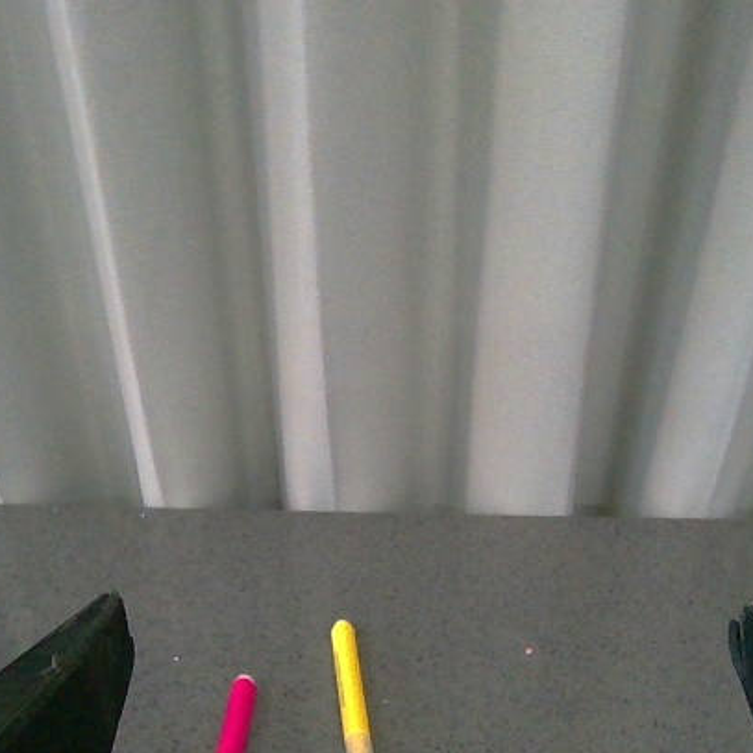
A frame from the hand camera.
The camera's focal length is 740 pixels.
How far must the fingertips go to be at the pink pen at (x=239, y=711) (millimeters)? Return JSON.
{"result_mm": 378}

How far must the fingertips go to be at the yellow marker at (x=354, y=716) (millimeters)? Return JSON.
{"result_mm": 360}

